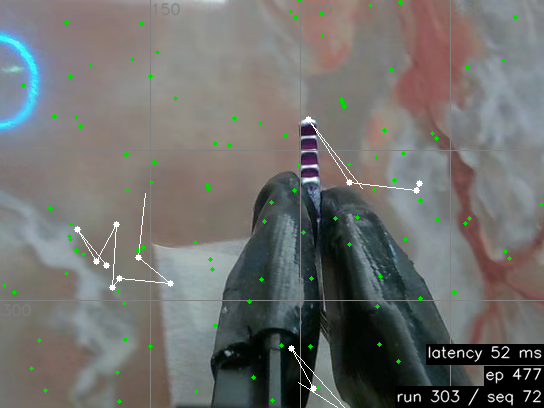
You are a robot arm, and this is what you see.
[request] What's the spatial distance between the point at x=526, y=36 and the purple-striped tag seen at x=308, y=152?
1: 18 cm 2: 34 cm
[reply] 1
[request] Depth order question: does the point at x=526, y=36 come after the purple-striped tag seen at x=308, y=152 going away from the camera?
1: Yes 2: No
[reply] 1
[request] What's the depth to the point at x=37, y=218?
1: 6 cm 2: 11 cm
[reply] 2
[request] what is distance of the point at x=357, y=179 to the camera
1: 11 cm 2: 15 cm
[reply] 2
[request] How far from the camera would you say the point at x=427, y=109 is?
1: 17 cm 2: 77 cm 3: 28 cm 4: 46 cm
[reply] 1
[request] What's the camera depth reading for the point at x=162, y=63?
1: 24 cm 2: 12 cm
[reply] 2
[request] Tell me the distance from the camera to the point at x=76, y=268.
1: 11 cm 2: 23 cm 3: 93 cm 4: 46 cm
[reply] 1
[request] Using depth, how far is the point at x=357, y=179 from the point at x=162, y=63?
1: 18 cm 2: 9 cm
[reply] 2
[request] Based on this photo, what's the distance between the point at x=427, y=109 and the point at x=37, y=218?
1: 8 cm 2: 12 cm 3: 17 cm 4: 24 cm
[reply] 3
